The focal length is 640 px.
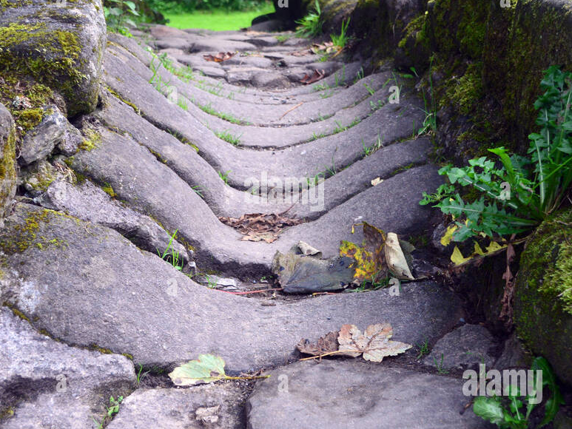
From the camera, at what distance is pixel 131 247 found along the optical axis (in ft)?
8.51

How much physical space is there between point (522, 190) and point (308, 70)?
15.9 feet

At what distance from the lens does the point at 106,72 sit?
12.6 ft

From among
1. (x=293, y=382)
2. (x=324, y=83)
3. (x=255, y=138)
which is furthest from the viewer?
(x=324, y=83)

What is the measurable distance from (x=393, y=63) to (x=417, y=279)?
274cm

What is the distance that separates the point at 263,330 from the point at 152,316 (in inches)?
17.5

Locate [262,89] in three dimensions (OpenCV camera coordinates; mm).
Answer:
(-238, -1252, 6426)

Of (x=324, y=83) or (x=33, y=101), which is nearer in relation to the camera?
(x=33, y=101)

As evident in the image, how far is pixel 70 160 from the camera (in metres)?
2.80

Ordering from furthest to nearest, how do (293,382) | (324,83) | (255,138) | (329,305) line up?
(324,83), (255,138), (329,305), (293,382)

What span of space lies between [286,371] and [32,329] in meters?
0.87

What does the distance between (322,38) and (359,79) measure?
2.66m

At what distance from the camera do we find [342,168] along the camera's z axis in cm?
419

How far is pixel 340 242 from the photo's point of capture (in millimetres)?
3294

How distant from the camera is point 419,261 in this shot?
2883 millimetres

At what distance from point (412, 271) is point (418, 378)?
75cm

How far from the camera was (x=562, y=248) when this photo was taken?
1.92 metres

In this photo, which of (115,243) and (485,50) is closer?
(115,243)

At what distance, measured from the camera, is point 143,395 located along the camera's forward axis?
2107 mm

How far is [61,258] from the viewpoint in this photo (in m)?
2.32

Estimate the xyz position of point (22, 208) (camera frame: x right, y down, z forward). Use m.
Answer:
(-0.99, -0.02, 2.40)

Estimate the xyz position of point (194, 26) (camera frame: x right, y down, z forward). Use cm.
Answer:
(-156, -319, 1095)

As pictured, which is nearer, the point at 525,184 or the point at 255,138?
the point at 525,184
